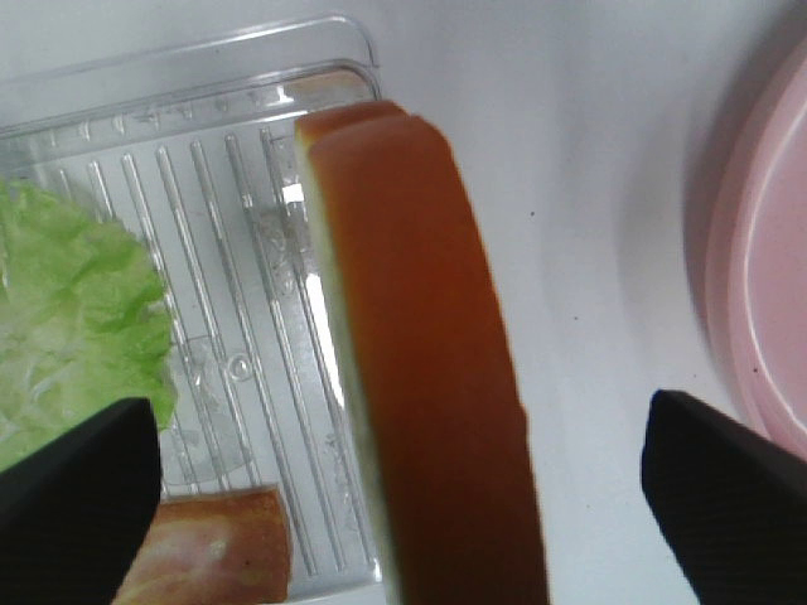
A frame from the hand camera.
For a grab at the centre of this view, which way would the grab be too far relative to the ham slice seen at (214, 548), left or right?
right

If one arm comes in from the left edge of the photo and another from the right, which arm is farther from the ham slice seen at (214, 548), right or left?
right

